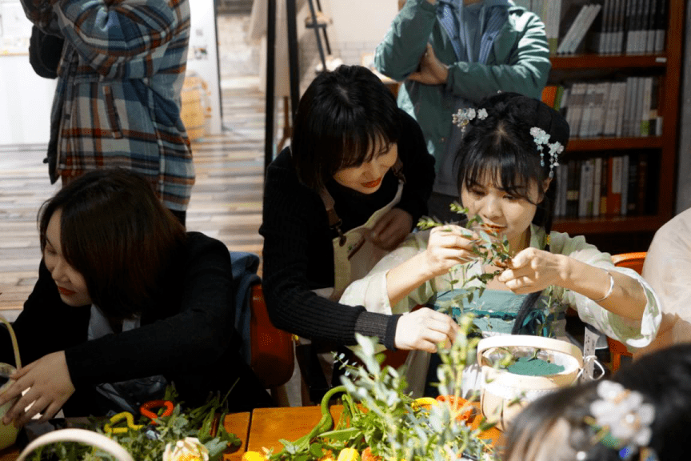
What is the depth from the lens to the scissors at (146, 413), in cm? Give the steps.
Edge pixels: (103, 429), (173, 405)
Real span parallel to the image plane ≈ 12.2 cm
Span in the image = √((173 − 103)² + (429 − 405)²) = 74 px
Focal length ≈ 760 px
Depth = focal length × real span ÷ span in the image = 760 × 12.2 ÷ 74 = 125.3 cm
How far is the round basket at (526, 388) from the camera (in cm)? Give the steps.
Edge pixels: (478, 363), (582, 363)
Real span parallel to the image plane ≈ 16.8 cm
Span in the image = 582 − 478 = 104 px
Depth = focal length × real span ÷ span in the image = 760 × 16.8 ÷ 104 = 122.8 cm
